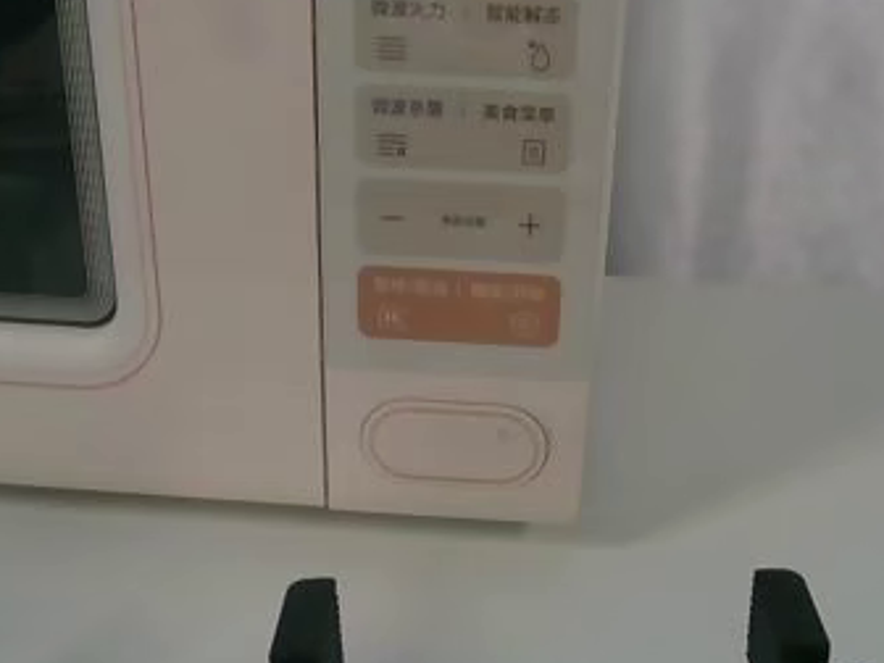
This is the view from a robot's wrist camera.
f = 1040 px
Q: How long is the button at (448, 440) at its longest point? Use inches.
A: about 2.3 inches
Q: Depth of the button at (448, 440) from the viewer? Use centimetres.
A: about 32.1 centimetres
